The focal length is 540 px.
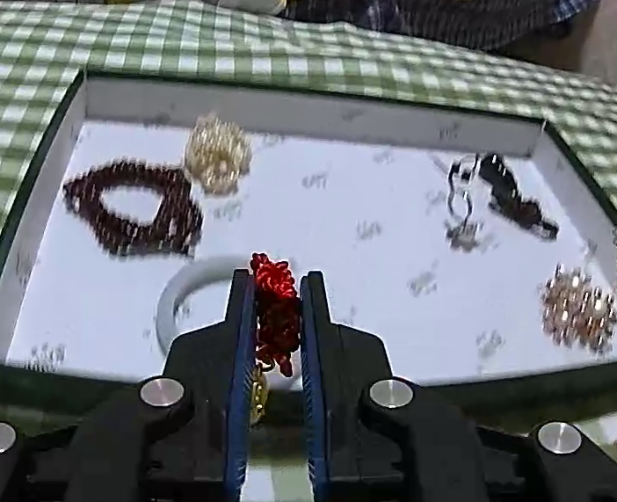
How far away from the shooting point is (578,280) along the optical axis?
271 mm

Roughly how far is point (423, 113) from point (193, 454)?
0.32 m

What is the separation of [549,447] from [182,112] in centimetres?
30.6

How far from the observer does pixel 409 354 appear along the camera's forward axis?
24.3cm

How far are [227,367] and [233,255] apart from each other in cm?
17.3

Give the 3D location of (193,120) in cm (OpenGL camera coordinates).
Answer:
(-7.3, 8.2, -33.2)

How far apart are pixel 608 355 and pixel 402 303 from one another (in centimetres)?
12.2

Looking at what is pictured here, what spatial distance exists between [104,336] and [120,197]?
0.293ft

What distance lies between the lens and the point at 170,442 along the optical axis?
0.07 meters

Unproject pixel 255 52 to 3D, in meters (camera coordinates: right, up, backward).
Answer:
(-0.043, 0.159, -0.415)

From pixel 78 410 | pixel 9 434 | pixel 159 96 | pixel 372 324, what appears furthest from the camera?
pixel 159 96

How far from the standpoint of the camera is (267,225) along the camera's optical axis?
28.6 cm

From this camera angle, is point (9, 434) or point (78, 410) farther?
point (78, 410)

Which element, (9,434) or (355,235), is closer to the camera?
(9,434)

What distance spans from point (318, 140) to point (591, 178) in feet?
0.61

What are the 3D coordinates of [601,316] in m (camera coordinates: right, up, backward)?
(0.154, -0.040, -0.256)

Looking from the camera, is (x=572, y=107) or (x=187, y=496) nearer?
(x=187, y=496)

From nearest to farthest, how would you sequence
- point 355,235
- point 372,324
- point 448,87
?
point 372,324 < point 355,235 < point 448,87

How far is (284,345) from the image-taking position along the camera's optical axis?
0.398 feet

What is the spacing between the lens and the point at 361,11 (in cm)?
66.7

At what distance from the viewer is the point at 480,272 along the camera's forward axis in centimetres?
29.0

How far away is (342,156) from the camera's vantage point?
13.48 inches

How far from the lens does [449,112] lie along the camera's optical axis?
1.168ft
